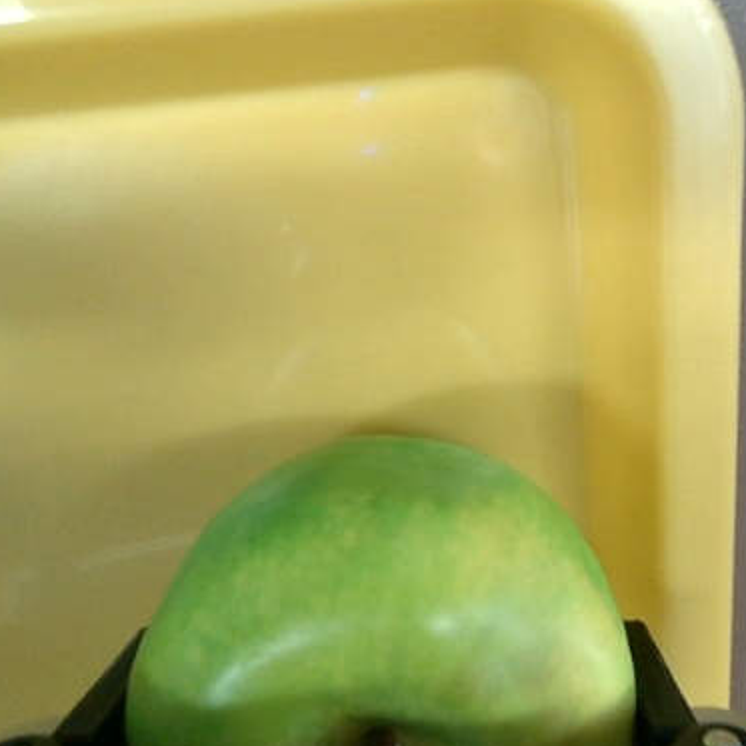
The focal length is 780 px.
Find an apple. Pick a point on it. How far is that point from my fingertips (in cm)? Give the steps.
Where the fingertips would meet: pixel (393, 642), depth: about 16.4 cm
Apple: pixel (385, 653), depth: about 10.4 cm
Forward = object depth - fingertip depth = 10.4 - 16.4 = -6.0 cm
Right of the fingertips: about 0.3 cm
Down from the fingertips: about -2.0 cm
Distance = sqrt(forward^2 + right^2 + down^2) = sqrt((-6.0)^2 + 0.3^2 + (-2.0)^2) = 6.3 cm
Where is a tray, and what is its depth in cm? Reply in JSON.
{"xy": [181, 199], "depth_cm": 14.4}
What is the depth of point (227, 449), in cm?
16.1
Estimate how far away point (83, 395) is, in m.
0.15
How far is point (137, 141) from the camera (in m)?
0.14
